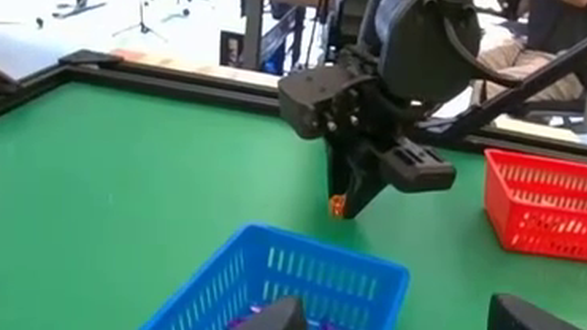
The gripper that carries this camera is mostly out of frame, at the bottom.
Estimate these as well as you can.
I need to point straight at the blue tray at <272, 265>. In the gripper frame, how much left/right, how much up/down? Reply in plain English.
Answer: To center the blue tray at <272, 265> on the tool axis, the gripper moves 2.5 inches left and 3.3 inches down.
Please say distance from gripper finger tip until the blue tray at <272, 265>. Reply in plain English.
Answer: The gap between the jaw tips and the blue tray at <272, 265> is about 9.5 inches.
